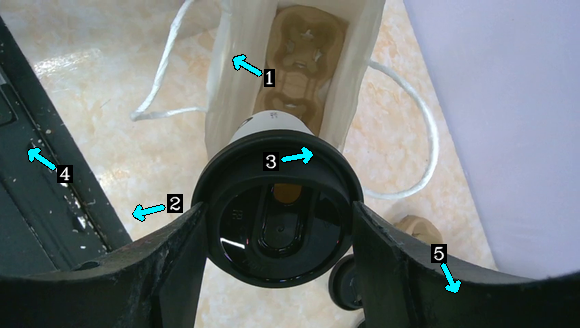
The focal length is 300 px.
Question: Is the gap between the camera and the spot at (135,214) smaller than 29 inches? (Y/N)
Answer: Y

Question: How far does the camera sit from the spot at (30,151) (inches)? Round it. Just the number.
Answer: 16

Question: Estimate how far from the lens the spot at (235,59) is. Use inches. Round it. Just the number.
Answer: 9

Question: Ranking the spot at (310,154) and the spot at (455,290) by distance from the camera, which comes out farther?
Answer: spot at (310,154)

